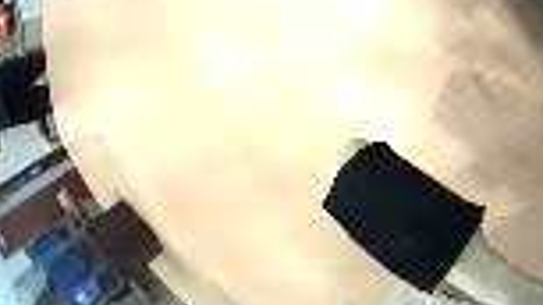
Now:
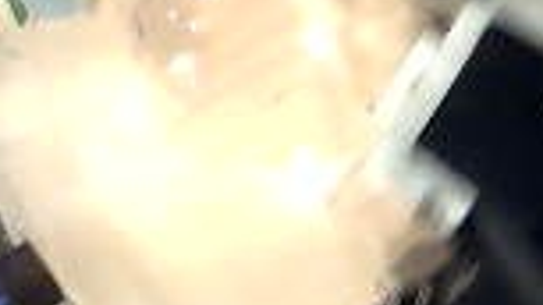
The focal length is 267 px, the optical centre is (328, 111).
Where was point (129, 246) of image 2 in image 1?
[250, 130]
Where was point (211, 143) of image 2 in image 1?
out of view
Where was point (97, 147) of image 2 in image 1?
[212, 17]
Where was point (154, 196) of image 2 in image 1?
[290, 41]
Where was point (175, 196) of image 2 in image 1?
[320, 27]
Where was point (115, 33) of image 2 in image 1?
out of view
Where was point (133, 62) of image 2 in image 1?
out of view
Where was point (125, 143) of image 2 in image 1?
out of view
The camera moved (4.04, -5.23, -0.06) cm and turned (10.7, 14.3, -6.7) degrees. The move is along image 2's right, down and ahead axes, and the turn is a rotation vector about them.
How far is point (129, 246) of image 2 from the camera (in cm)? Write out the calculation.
Match in image 1: (250, 130)
Lens distortion: too large to triangulate
Depth by eye ≈ 12.6 cm
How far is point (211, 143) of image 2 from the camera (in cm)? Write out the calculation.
Match in image 1: out of view, so can't triangulate
Depth by eye ≈ 9.2 cm
